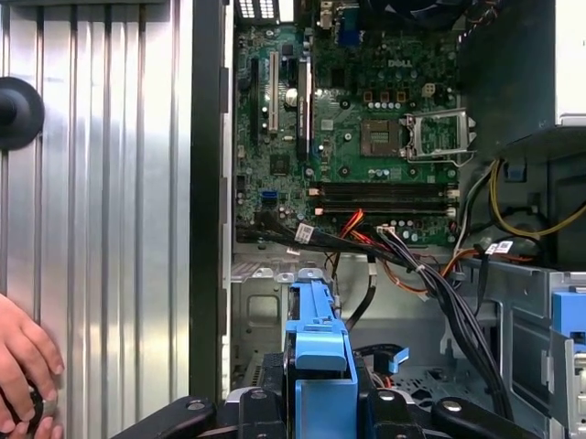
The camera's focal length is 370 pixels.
camera range to the silver cage floor near (260, 306) (millimeters): 412
sensor-to-pixel (25, 220) distance (millimeters): 418
depth of the blue carrier near (316, 339) (millimeters): 129
pixel (213, 128) depth value (millimeters): 244
nearest pick (pixel (319, 332), pixel (343, 299)): pixel (319, 332)
